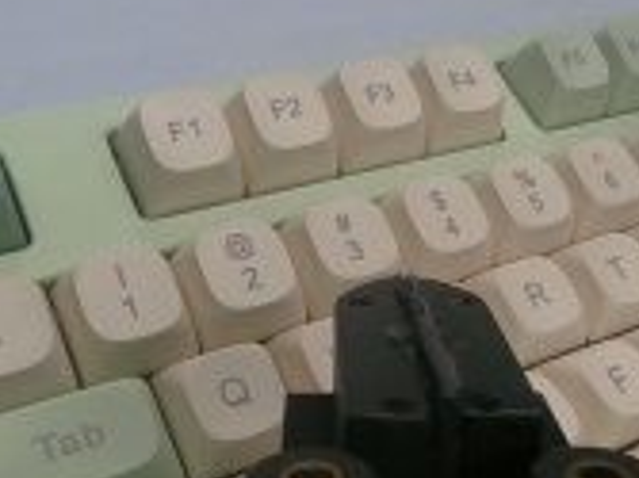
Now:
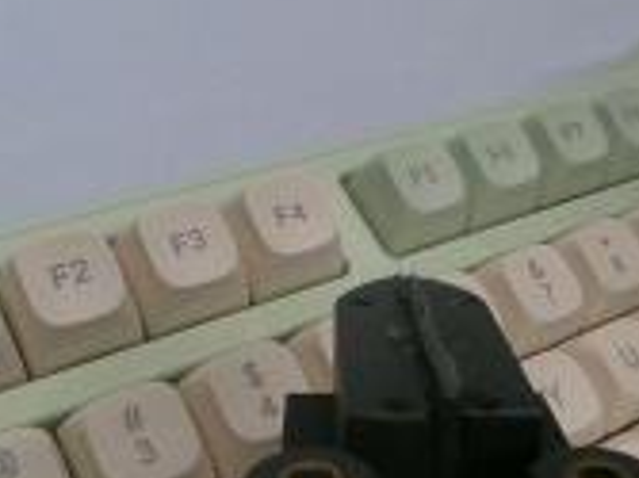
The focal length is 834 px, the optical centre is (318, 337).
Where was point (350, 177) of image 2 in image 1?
[507, 59]
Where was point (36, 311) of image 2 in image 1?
[260, 134]
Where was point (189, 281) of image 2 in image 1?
[381, 124]
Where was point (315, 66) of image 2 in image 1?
out of view
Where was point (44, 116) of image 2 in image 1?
[214, 20]
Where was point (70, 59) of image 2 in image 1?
out of view
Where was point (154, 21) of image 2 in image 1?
out of view
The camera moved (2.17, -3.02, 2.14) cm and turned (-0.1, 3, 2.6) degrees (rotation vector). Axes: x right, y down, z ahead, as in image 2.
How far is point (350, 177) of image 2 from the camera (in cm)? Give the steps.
In image 1: (507, 59)
Lens distortion: small
Without the rotation = (507, 59) rotated by (0.1, -3, -2.6) degrees = (449, 53)
Disparity in y = 53 - 177 = -124 px
Pixels from centre = 53 - 337 = -284 px
Depth = (focal length × move down - pixels from centre × move ahead) / disparity = (834 × (-3.02) - (-284) × 2.14) / (-124) = (-2518.68 - (-607.76)) / (-124) = -1910.92 / (-124) = 15.4 cm
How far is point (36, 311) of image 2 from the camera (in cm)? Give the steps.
In image 1: (260, 134)
Lens distortion: small
Without the rotation = (260, 134) rotated by (0.1, -3, -2.6) degrees = (207, 135)
Disparity in y = 135 - 311 = -176 px
Pixels from centre = 135 - 337 = -202 px
Depth = (focal length × move down - pixels from centre × move ahead) / disparity = (834 × (-3.02) - (-202) × 2.14) / (-176) = (-2518.68 - (-432.28)) / (-176) = -2086.4 / (-176) = 11.9 cm
